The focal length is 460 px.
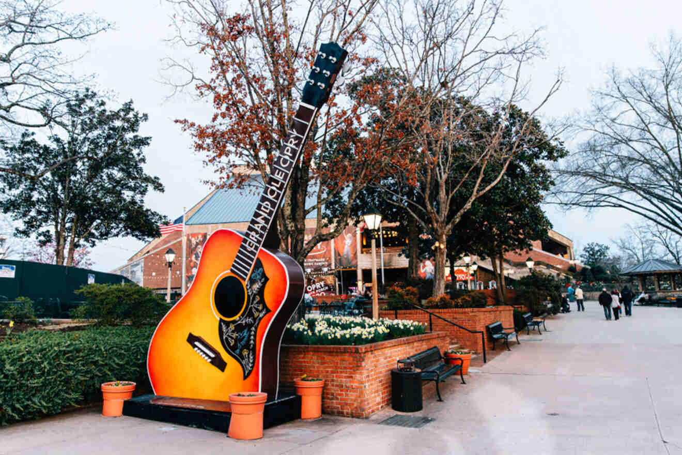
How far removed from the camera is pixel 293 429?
243 inches

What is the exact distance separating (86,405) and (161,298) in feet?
11.5

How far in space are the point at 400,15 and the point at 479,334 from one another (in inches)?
393

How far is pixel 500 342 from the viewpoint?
15.6m

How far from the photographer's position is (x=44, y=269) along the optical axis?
20.0 meters

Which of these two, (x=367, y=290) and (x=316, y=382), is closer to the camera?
(x=316, y=382)

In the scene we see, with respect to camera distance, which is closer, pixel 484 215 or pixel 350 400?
pixel 350 400

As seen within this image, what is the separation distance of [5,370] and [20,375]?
225mm

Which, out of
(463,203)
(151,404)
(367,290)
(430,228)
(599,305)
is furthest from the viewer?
(599,305)

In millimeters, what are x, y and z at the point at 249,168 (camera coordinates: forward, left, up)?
(10625, 2103, 1353)

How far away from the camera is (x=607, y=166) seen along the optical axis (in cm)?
2342

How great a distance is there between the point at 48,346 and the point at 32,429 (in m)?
1.11

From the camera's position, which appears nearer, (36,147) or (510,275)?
(36,147)

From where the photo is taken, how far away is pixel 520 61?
604 inches

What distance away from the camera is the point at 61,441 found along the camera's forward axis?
5.49m

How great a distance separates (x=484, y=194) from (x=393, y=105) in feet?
45.5

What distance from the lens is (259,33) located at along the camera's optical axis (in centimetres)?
988

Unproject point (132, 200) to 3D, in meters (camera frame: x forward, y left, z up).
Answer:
(23.39, 10.59, 1.35)

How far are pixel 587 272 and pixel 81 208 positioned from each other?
62617 millimetres

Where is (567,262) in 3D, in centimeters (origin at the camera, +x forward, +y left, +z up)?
(6338, -3110, -487)

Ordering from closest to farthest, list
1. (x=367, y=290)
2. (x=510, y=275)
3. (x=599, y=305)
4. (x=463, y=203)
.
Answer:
(x=463, y=203)
(x=367, y=290)
(x=599, y=305)
(x=510, y=275)

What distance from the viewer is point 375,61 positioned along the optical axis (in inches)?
406

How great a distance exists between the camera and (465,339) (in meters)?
13.8
